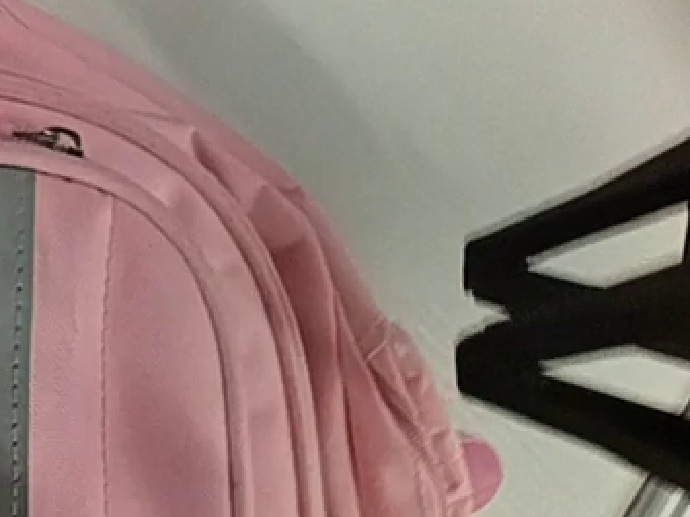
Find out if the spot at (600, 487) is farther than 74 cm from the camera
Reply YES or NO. NO
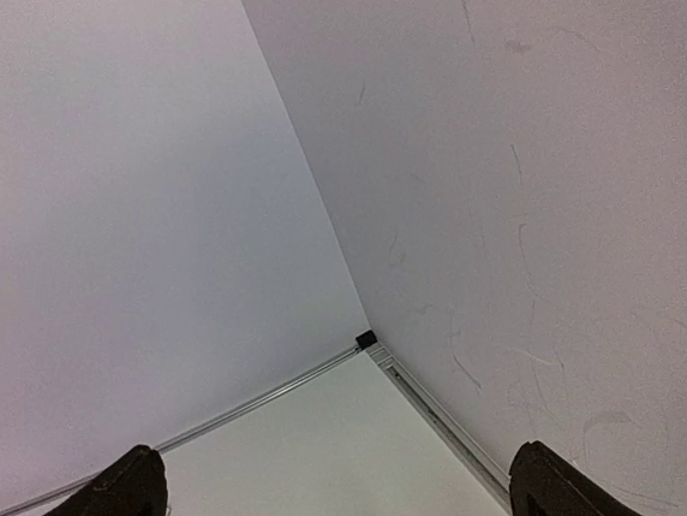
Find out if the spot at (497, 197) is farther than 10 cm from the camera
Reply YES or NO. YES
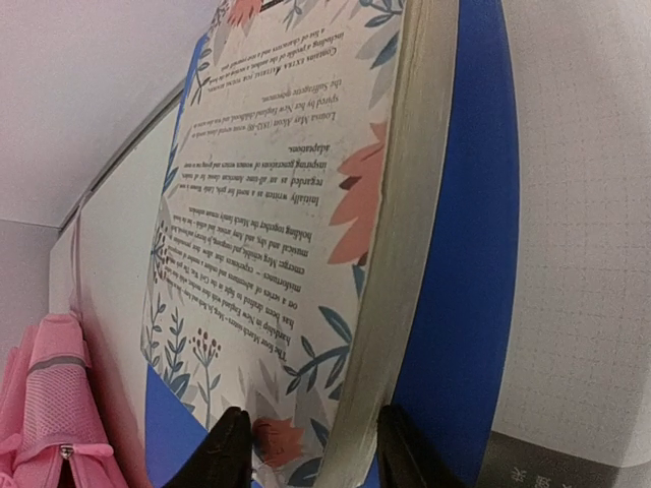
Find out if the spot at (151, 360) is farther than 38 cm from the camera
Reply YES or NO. NO
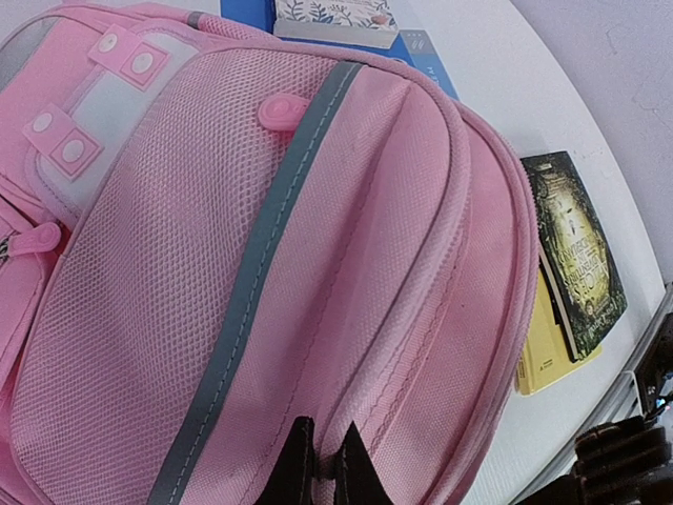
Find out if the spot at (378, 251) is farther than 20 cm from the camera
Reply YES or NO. NO
